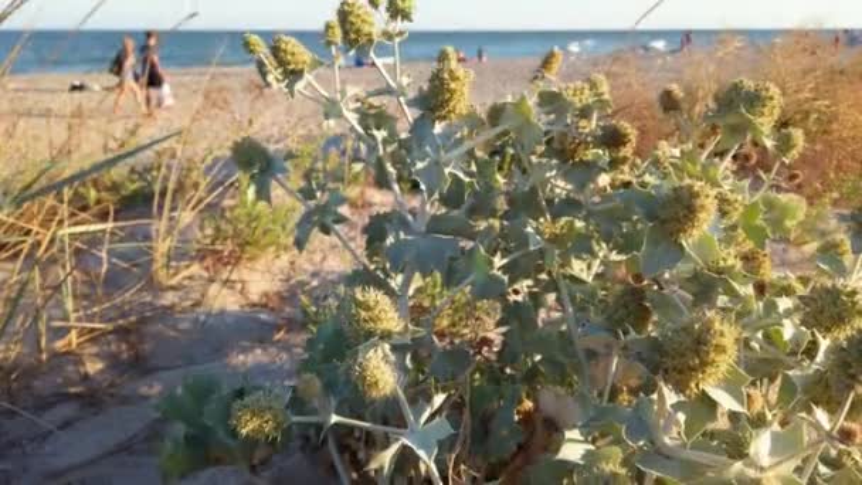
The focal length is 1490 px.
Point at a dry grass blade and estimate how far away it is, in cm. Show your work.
Pixel: (90, 172)
Endpoints: (13, 204), (179, 132)
Span in pixels = √((179 − 13)² + (204 − 132)²) = 181 px
Real span ≈ 10.3 cm
Depth = focal length × real span ÷ span in pixels = 1490 × 10.3 ÷ 181 = 84.8 cm
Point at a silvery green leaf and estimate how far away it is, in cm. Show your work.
Pixel: (423, 253)
Endpoints: (386, 255), (460, 251)
Span in pixels = √((460 − 386)² + (255 − 251)²) = 74 px
Real span ≈ 4.0 cm
Depth = focal length × real span ÷ span in pixels = 1490 × 4.0 ÷ 74 = 80.5 cm
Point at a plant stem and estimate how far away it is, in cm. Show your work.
Pixel: (574, 333)
Endpoints: (557, 272), (590, 394)
Span in pixels = √((590 − 557)² + (394 − 272)²) = 126 px
Real span ≈ 6.9 cm
Depth = focal length × real span ÷ span in pixels = 1490 × 6.9 ÷ 126 = 81.6 cm
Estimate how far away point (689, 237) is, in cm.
73.1
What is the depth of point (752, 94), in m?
0.831
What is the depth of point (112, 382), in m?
1.146
